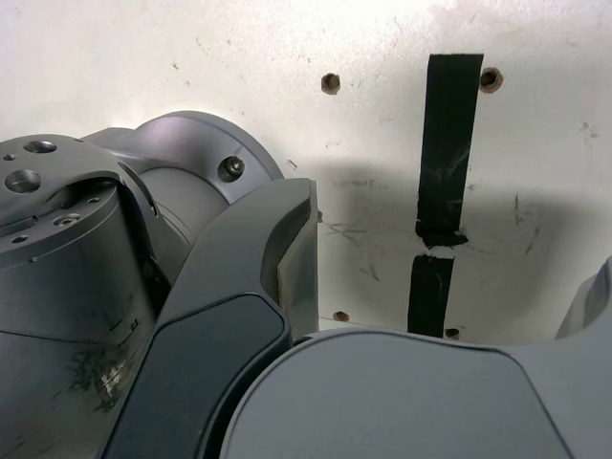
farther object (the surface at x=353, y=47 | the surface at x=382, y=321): The surface at x=382, y=321
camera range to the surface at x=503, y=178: 15.6 cm
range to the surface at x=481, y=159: 15.5 cm
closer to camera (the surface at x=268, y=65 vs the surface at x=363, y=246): The surface at x=268, y=65
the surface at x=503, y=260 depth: 17.4 cm
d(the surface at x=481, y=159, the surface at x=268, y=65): 10.0 cm
